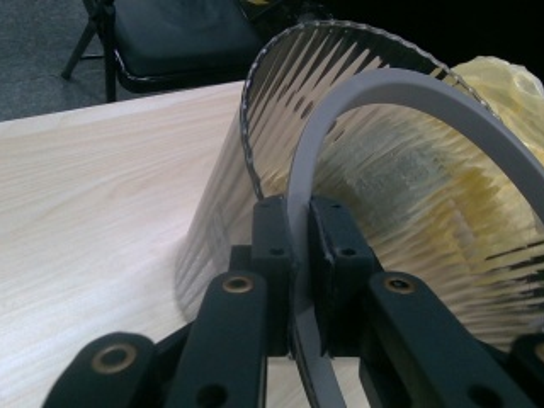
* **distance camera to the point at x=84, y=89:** 113.7 cm
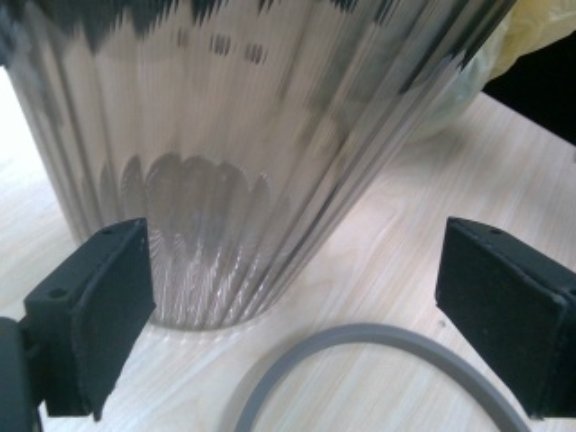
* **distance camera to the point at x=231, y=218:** 15.2 cm
